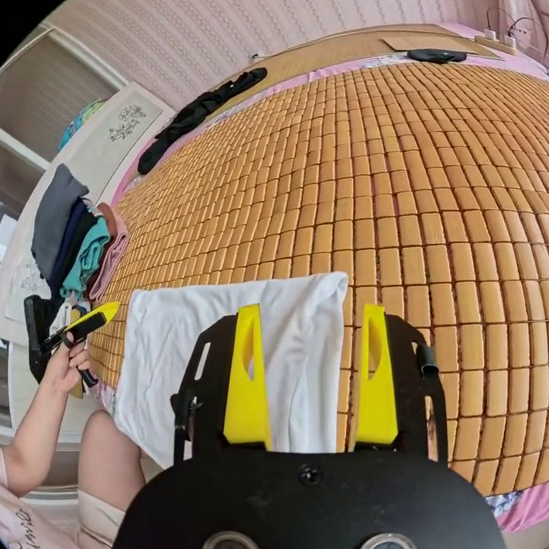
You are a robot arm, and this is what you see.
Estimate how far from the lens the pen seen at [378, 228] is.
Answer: No pen in view, so I can't say.
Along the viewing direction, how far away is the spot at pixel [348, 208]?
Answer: 23.3 centimeters
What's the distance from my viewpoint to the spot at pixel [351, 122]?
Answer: 30.6 centimeters
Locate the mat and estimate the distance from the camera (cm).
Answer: [442, 197], 18.0 centimeters
